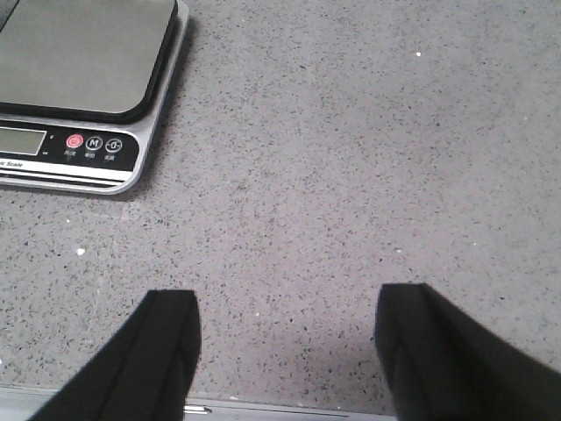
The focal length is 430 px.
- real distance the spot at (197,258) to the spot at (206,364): 70mm
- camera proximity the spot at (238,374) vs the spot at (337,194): the spot at (238,374)
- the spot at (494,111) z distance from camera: 363mm
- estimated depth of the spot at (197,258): 298mm
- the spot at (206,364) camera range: 264mm
